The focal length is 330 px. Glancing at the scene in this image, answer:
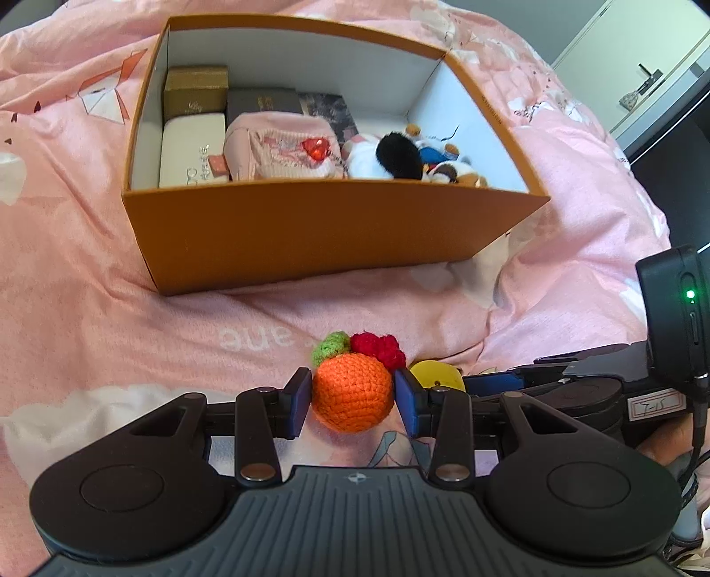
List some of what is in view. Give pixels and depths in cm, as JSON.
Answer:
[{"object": "gold box", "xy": [195, 91], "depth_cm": 22.4}, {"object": "white case", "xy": [191, 151], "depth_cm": 22.9}, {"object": "pink pouch", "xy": [280, 147], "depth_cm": 22.7}, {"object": "orange box", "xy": [311, 231], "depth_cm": 19.3}, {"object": "crocheted orange fruit", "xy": [351, 397], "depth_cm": 13.2}]

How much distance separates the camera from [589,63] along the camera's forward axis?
1.464 m

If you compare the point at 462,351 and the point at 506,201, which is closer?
the point at 506,201

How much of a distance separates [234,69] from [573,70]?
103.78 inches

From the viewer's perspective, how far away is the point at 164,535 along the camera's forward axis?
0.037 meters

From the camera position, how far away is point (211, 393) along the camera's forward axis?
0.557ft

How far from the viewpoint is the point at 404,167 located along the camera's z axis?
22.1 centimetres

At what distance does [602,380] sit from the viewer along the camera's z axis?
131 millimetres

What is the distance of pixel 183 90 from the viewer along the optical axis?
0.217m

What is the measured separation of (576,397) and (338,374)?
11.2 cm

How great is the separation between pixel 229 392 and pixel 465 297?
226 mm

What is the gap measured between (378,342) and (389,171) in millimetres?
129

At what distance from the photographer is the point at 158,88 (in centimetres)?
19.6

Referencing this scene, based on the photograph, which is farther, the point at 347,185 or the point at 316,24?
the point at 316,24

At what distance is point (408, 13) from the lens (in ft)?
1.465

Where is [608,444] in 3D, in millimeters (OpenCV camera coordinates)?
(61, 36, 56)

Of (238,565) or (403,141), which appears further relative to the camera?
(403,141)

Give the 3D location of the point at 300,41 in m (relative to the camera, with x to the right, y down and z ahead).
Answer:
(-0.054, -0.246, 0.249)
